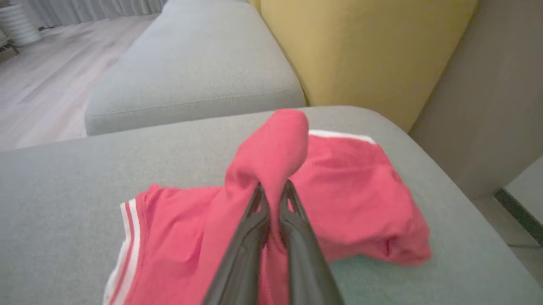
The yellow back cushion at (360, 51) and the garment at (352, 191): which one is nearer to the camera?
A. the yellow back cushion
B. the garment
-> B
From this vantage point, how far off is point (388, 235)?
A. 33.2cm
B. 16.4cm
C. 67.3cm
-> B
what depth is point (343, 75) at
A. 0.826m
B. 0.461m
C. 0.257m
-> B
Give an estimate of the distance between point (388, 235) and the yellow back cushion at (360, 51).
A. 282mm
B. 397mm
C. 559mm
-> B
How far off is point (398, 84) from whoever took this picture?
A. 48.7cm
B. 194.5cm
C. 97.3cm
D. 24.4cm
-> A
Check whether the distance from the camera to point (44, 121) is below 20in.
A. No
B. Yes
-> A
